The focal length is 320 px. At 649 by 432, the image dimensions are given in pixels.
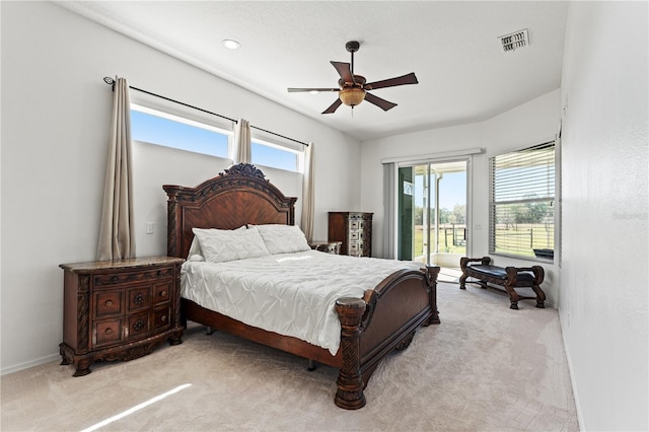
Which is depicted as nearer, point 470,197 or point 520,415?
point 520,415

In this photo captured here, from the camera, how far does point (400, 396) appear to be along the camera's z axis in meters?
2.04

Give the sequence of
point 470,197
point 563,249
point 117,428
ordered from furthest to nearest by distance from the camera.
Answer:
point 470,197, point 563,249, point 117,428

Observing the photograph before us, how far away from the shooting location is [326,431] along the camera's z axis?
1.70 metres

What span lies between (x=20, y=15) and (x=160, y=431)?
319 centimetres

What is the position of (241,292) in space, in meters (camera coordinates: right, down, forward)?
(-0.67, 0.62, 2.56)

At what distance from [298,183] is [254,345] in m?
2.98

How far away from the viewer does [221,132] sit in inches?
161

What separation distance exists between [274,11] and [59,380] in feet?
10.9

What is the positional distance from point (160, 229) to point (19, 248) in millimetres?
1130

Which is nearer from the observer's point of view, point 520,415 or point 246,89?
point 520,415

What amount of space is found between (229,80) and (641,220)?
4.22 m

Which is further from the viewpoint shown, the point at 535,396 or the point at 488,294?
the point at 488,294

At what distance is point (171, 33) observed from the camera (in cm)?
311

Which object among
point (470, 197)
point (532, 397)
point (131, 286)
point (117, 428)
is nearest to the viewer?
point (117, 428)

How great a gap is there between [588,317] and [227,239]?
3094 millimetres

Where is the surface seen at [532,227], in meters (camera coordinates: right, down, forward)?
(3.18, 0.18, 4.84)

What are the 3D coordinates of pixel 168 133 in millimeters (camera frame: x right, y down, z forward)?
(-1740, -924, 3549)

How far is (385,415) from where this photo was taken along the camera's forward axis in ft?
6.05

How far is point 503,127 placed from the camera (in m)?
5.30

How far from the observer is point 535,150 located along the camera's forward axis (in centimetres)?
475

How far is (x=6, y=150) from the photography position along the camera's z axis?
2.38 meters

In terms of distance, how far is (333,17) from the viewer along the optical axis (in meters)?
2.83
